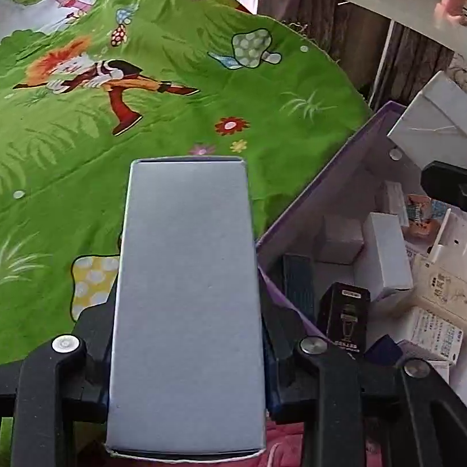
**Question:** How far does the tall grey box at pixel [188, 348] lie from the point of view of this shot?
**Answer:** 7.6 cm.

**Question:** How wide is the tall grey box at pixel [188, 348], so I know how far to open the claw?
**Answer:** 3.5 cm.

